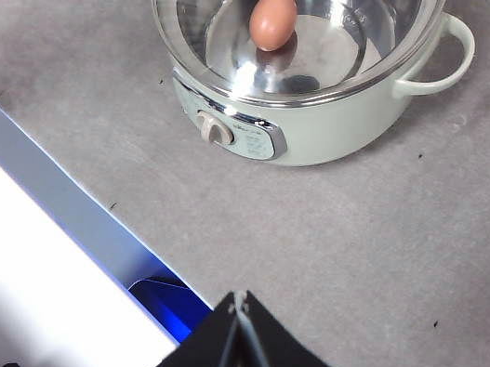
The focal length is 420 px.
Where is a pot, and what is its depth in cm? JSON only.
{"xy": [344, 125], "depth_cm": 34.9}
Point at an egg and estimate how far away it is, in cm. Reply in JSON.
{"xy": [271, 22], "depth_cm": 40.6}
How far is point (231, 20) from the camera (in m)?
0.449
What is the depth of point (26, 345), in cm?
43.0
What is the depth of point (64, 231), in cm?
46.2
